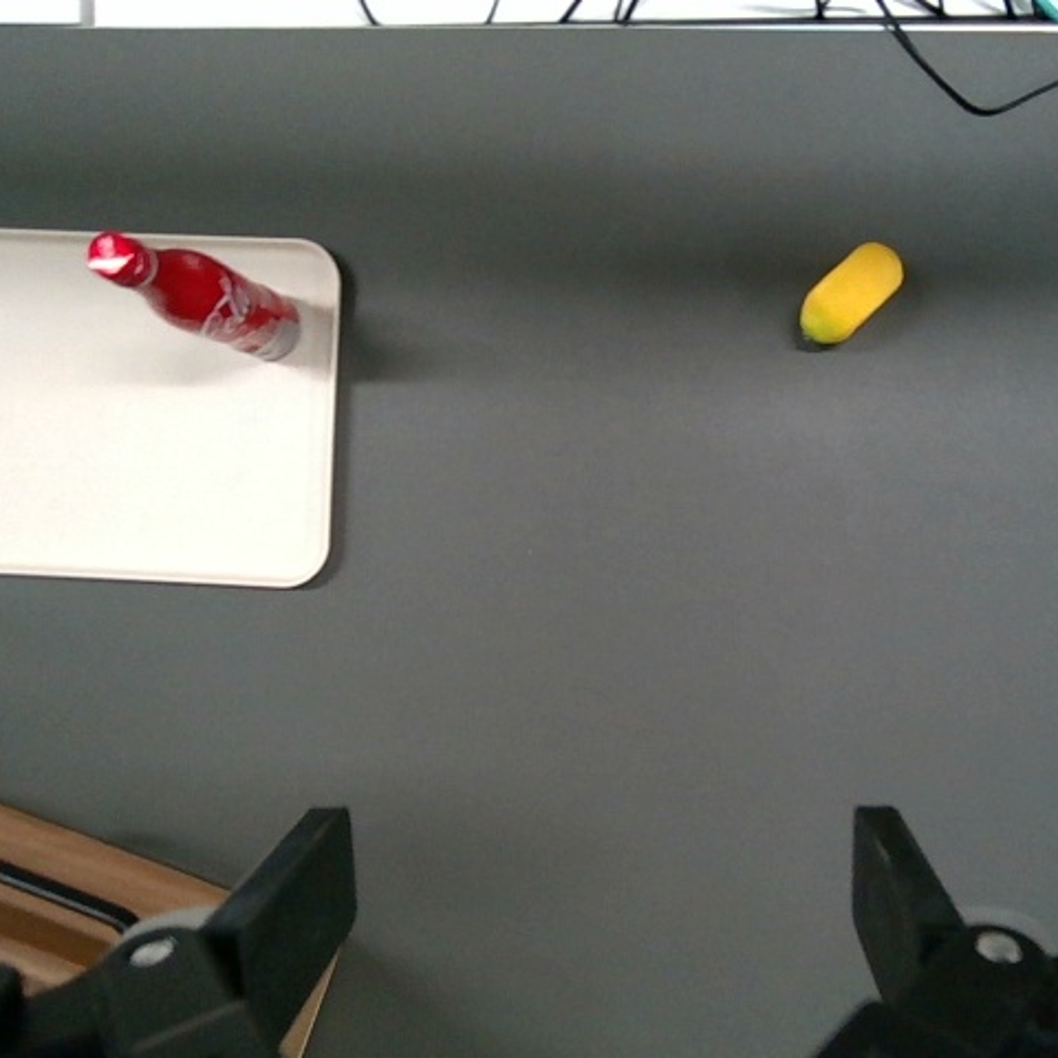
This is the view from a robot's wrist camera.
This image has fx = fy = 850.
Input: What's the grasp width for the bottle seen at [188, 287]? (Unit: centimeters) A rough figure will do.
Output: 5 cm
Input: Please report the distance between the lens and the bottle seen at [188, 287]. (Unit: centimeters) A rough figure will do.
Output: 52 cm
